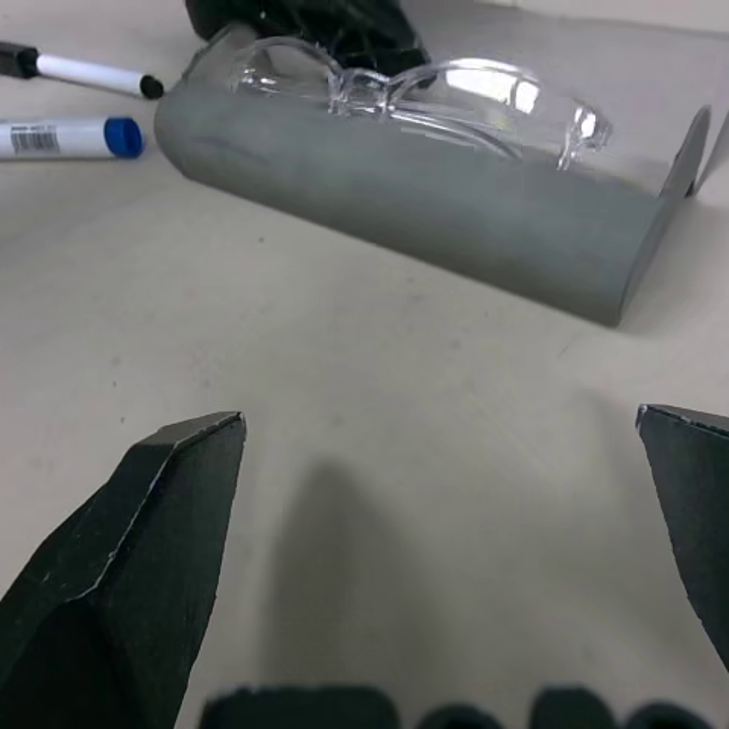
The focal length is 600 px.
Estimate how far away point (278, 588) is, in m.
0.107
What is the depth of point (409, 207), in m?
0.151
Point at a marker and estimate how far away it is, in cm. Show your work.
Pixel: (111, 137)
Edge pixels: (16, 122), (17, 158)
Apparent size = √((17 − 16)² + (158 − 122)²) = 36 px
Physical size ≈ 1.2 cm
Depth = focal length × physical size ÷ apparent size = 600 × 1.2 ÷ 36 = 20.0 cm
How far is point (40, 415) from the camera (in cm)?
13.8
